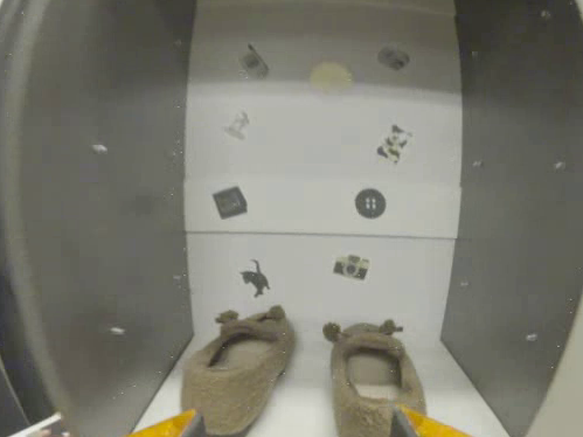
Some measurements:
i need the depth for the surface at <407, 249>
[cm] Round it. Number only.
48
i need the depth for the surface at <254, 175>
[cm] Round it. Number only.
47
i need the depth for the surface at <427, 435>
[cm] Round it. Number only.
11
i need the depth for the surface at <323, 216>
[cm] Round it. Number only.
48
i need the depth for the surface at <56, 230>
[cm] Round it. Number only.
20
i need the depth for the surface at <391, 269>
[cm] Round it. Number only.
48
